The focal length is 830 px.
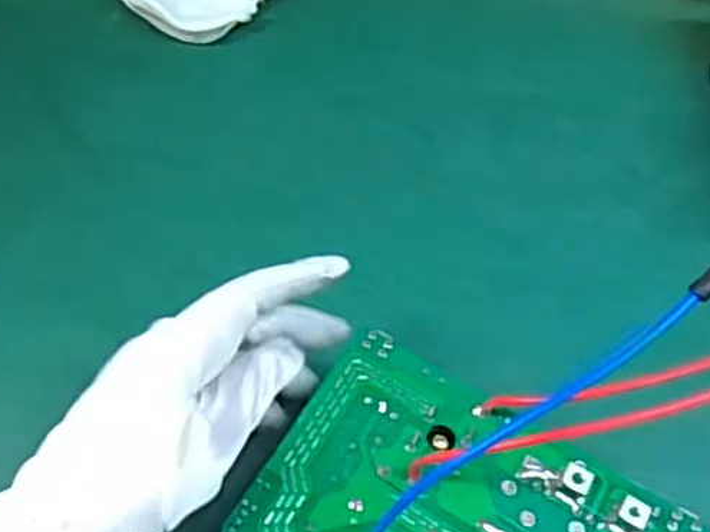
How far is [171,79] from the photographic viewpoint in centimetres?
49.0

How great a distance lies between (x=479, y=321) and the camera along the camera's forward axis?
43.3 centimetres

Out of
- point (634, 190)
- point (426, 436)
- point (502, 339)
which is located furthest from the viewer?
point (634, 190)

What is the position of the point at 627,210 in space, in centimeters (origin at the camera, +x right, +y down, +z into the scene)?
(14.9, -3.1, 46.9)

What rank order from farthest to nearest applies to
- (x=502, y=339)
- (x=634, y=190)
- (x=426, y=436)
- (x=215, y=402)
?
(x=634, y=190)
(x=502, y=339)
(x=426, y=436)
(x=215, y=402)

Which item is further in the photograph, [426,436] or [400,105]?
[400,105]

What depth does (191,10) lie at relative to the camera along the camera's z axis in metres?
0.51

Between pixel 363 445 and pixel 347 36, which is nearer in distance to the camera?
pixel 363 445

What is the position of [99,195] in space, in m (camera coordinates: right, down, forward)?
(-0.142, -0.039, 0.454)

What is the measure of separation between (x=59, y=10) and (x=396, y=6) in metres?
0.21

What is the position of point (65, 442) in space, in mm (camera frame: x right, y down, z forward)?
(-105, 64, 296)

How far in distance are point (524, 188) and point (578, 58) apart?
10.2 cm

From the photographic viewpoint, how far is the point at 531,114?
1.651 ft

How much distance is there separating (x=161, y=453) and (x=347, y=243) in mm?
196

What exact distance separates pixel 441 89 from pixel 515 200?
3.37 inches

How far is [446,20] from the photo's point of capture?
53.0cm

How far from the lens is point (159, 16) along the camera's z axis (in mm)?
505

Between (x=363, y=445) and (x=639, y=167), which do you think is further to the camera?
(x=639, y=167)

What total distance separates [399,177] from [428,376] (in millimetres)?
154

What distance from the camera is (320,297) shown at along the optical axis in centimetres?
42.9

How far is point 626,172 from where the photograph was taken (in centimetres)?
48.4

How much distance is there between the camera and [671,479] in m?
0.41

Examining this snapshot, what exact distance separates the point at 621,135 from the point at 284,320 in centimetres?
25.1
